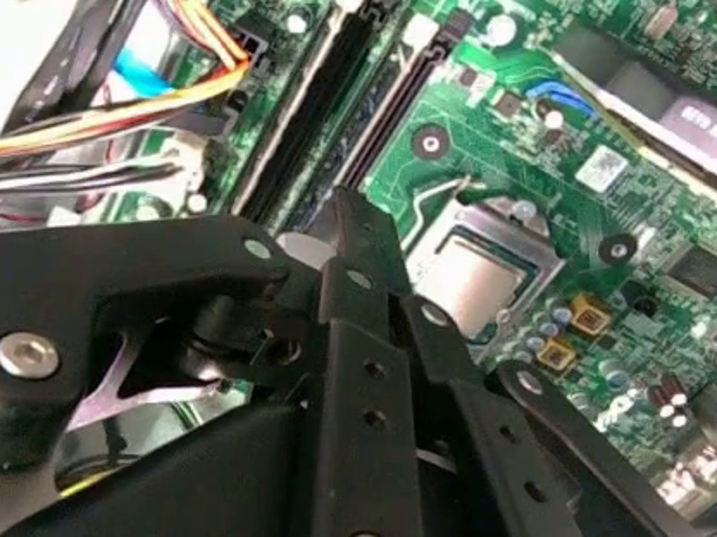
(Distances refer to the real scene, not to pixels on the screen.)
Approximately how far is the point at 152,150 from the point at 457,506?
162 mm

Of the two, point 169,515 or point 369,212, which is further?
point 369,212

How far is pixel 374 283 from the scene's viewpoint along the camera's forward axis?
0.13 meters

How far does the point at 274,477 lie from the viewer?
7.8 cm

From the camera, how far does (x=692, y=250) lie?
0.24 metres

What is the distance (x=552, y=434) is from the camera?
0.376 feet

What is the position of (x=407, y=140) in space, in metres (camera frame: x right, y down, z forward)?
(0.015, -0.041, 0.220)

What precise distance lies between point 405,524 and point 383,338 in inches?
1.81

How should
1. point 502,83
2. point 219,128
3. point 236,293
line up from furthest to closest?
point 502,83 → point 219,128 → point 236,293

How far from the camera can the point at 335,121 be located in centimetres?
21.3

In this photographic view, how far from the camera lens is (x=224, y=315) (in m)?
0.11

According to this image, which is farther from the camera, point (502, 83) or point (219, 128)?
point (502, 83)

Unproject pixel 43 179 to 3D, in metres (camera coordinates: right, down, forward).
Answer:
(-0.082, -0.023, 0.172)

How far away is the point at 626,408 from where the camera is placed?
27.4cm

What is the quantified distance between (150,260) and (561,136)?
0.514ft

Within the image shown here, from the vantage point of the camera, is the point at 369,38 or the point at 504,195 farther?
the point at 504,195

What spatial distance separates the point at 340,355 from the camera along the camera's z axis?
0.313 feet

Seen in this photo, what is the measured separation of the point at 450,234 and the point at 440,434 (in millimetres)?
133

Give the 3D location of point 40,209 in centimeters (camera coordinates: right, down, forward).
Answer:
(-11.9, -2.2, 24.6)

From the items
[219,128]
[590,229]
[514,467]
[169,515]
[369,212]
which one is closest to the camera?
[169,515]

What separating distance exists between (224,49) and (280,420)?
0.12m

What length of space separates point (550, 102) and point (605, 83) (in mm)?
67

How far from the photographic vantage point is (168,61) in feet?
0.69
